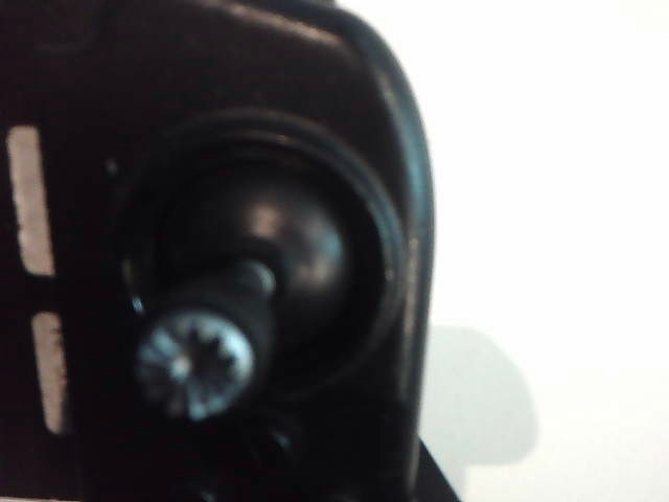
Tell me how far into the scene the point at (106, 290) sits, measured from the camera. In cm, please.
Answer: I'd estimate 6.3cm.
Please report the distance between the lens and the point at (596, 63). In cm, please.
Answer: The point at (596, 63) sits about 8.2cm away.
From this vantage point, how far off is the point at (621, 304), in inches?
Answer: It's about 3.9in away.
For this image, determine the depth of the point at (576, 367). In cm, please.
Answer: It's about 10.4cm away.
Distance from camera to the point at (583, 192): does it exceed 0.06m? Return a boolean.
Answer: true
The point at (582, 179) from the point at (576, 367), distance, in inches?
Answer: Best guess: 1.7in.
